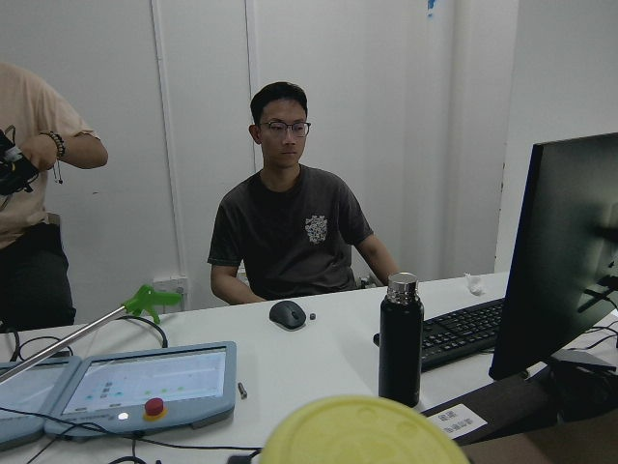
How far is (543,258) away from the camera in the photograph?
564 millimetres

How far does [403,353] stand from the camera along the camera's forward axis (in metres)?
0.722

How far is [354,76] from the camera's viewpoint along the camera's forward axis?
7.568ft

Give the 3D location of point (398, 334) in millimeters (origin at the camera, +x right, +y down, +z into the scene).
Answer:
(141, 167, 714)

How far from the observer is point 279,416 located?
2.452 ft

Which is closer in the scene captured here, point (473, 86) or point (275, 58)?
point (473, 86)

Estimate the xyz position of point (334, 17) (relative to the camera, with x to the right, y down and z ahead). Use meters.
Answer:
(0.121, -1.051, 2.209)

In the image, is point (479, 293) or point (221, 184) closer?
point (479, 293)

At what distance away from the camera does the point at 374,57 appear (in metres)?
2.307

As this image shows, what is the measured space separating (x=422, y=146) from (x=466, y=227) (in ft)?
1.499

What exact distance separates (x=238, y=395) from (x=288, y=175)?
825 mm

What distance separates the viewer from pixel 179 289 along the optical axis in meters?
2.339

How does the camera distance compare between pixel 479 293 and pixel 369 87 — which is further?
pixel 369 87

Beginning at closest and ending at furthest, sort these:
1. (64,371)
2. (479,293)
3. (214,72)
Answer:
1. (64,371)
2. (479,293)
3. (214,72)

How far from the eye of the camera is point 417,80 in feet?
7.504

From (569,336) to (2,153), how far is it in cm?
119.6

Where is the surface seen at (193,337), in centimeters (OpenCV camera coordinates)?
(-26.3, 24.2, 100.7)

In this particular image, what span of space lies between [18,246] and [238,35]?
137.6cm

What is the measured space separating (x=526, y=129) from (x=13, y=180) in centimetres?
179.8

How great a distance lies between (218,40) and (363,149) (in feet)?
2.980

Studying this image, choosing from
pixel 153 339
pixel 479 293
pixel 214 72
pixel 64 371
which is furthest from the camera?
pixel 214 72

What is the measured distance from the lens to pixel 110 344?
98.8cm

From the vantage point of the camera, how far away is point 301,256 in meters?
1.498
